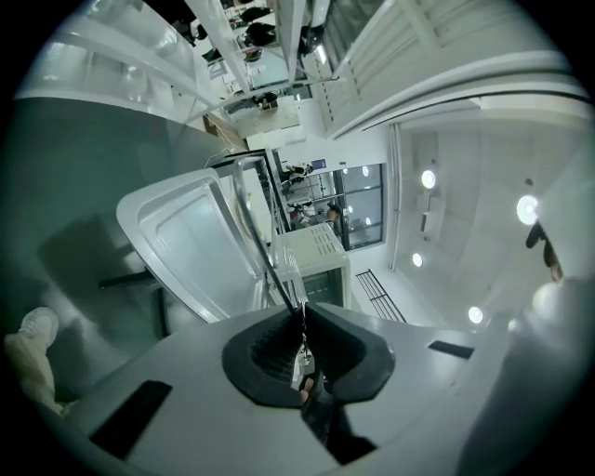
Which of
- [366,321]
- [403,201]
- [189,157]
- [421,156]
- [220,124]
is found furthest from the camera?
[403,201]

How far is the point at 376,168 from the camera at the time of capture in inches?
167.08

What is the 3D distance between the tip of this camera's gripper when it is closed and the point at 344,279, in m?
0.351

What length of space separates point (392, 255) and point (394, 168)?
3.496 meters

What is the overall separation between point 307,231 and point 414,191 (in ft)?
16.721

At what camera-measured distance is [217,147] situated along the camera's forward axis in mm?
1561

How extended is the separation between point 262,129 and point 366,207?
4267mm

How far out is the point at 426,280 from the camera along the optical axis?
12.785 feet

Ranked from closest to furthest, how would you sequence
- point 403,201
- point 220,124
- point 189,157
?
1. point 189,157
2. point 220,124
3. point 403,201

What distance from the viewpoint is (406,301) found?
410.3 cm

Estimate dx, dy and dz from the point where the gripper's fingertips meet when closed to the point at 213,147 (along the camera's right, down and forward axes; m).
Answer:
(-1.134, -1.222, 1.362)

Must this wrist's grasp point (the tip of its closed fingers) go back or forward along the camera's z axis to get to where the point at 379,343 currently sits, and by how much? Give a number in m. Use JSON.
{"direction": "back", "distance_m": 0.060}

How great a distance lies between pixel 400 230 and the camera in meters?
4.838

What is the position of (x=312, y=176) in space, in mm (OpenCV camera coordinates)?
(386, -1870, 4091)

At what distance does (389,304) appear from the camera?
4.234 meters

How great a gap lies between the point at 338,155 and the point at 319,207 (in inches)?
69.73

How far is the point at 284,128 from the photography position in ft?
10.448

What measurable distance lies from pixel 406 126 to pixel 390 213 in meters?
3.023

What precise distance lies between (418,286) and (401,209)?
9.906ft

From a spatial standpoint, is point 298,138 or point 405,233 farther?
point 405,233

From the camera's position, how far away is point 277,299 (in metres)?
0.400

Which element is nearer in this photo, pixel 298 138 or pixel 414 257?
pixel 298 138

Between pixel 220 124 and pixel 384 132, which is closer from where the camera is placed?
pixel 220 124

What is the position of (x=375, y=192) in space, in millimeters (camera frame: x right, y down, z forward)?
(2746, -1629, 4686)

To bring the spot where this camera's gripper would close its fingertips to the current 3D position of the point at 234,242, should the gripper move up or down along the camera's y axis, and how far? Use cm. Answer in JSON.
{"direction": "up", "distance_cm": 4.2}

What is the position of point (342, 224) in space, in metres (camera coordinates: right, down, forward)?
(1.587, -0.476, 5.130)

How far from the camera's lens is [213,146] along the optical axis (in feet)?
4.820
